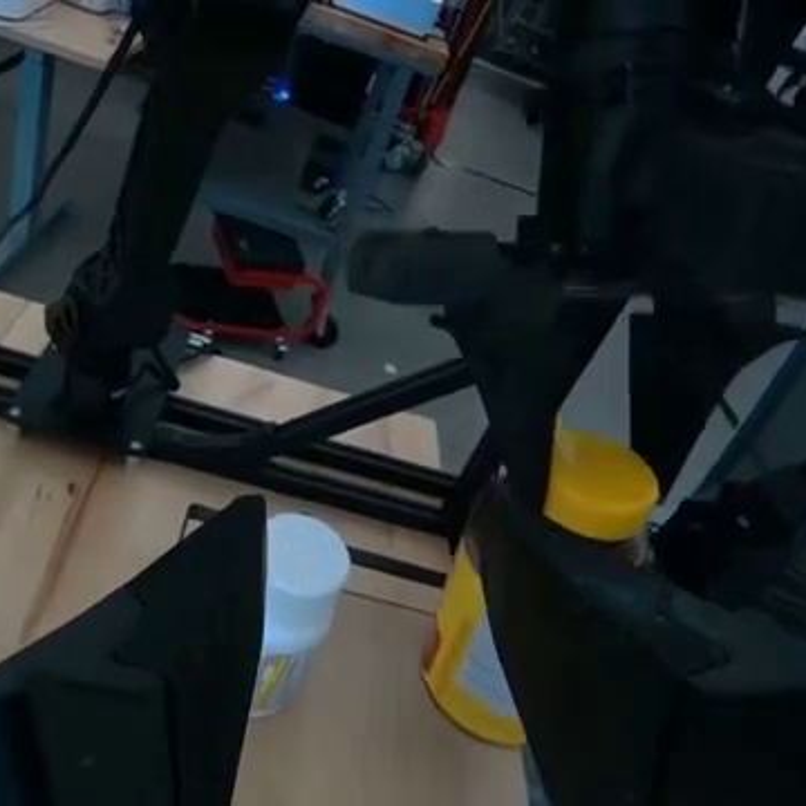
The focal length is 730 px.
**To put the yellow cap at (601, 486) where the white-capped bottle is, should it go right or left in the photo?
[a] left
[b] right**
a

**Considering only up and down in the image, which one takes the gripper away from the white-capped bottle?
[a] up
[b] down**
a

